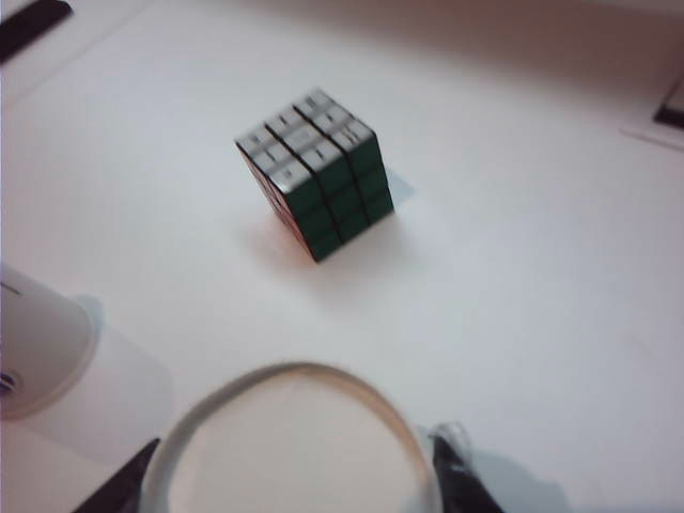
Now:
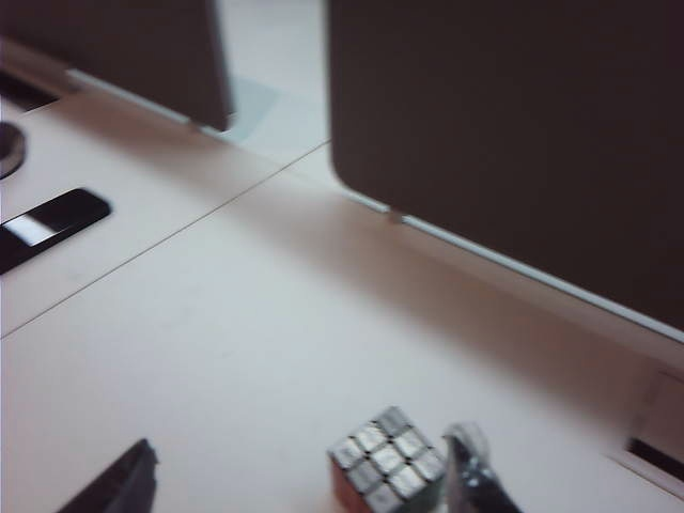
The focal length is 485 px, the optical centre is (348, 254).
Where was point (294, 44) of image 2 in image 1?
out of view
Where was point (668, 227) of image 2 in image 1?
out of view
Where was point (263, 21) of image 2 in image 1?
out of view
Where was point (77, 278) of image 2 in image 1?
[41, 72]
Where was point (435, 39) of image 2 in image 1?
out of view
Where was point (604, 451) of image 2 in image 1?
[619, 127]
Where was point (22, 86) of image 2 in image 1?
out of view
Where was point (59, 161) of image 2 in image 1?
out of view
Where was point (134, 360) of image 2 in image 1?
[86, 129]
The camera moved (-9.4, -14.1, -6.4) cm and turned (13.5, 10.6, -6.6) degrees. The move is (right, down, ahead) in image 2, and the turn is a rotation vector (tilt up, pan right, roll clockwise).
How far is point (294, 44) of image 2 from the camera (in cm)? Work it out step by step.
Same point in image 1: out of view, so can't triangulate
Estimated depth: about 111.8 cm
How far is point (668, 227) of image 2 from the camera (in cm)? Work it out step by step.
Same point in image 1: out of view, so can't triangulate
Estimated depth: about 39.6 cm
